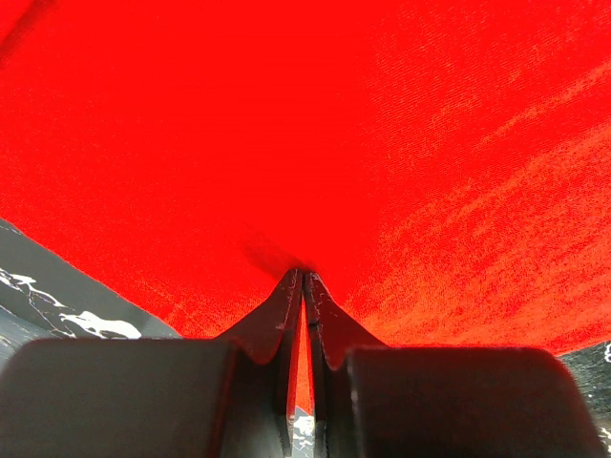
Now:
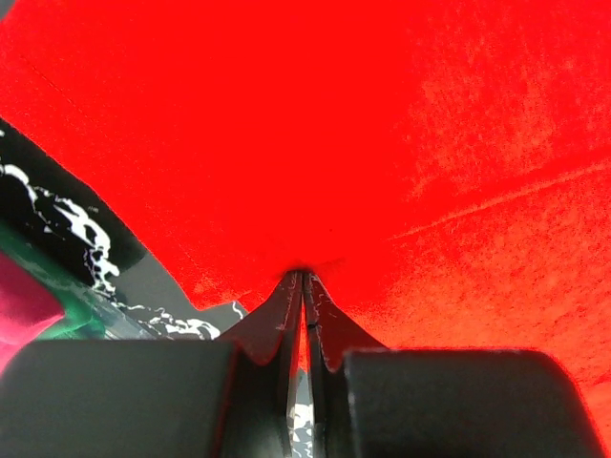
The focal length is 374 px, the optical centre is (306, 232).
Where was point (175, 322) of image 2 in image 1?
out of view
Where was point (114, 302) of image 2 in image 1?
out of view
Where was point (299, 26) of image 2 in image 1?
out of view
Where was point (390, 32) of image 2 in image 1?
out of view
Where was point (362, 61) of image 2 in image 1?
out of view
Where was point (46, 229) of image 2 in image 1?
out of view
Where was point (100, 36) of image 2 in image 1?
out of view
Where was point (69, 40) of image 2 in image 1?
out of view
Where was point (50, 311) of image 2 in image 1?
out of view
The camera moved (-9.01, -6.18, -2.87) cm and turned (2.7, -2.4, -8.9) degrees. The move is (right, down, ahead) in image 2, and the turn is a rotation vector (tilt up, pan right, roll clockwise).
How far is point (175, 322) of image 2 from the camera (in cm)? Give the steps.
Same point in image 1: out of view, so can't triangulate
Depth ≈ 19.0 cm
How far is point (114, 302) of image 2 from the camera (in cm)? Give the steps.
Same point in image 1: out of view, so can't triangulate
Depth ≈ 19.1 cm
